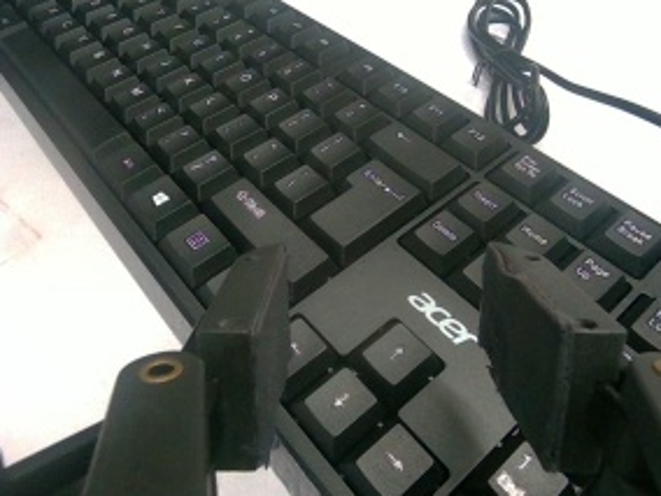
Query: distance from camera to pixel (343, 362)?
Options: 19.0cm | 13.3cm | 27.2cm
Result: 13.3cm
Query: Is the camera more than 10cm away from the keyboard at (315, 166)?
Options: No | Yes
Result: Yes
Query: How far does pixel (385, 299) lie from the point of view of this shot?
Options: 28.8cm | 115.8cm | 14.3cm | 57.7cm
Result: 14.3cm
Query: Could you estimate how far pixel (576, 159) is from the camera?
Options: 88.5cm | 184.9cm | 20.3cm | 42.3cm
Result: 20.3cm
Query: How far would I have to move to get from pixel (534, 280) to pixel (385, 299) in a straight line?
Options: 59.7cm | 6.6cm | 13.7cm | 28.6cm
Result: 6.6cm
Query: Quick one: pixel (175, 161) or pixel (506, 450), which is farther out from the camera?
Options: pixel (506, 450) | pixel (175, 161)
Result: pixel (175, 161)
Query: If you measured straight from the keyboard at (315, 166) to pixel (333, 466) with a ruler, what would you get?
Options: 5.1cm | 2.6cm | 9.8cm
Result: 9.8cm
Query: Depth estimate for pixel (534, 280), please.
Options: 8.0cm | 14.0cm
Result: 8.0cm
